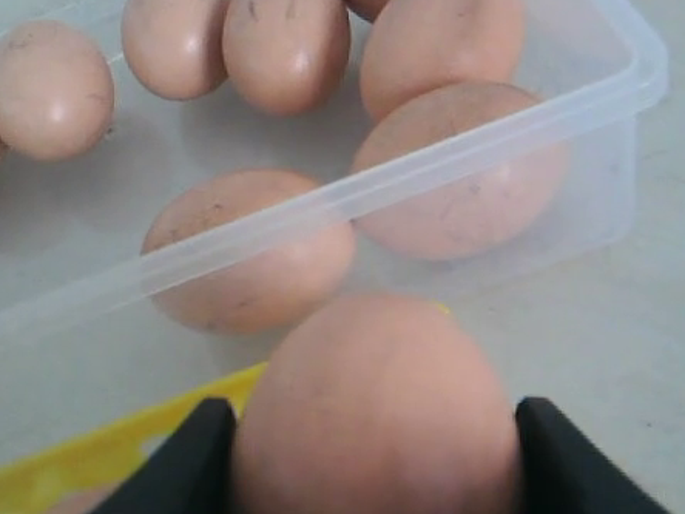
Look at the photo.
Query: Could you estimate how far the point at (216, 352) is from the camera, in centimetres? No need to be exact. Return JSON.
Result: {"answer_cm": 20}
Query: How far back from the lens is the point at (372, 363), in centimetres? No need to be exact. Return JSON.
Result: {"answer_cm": 9}
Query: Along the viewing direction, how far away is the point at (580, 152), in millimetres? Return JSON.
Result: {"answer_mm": 163}
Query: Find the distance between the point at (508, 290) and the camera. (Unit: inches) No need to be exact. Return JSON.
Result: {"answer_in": 8}
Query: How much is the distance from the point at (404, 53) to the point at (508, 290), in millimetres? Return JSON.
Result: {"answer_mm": 70}
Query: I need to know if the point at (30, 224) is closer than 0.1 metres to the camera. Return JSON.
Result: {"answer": false}
